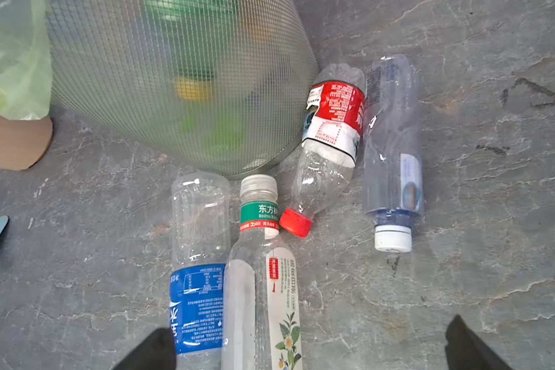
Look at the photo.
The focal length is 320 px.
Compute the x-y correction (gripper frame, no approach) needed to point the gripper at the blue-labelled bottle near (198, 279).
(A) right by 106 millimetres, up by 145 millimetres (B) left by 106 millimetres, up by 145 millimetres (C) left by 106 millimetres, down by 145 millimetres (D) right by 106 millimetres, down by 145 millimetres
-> C
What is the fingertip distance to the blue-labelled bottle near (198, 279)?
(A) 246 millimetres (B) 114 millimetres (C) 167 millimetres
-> A
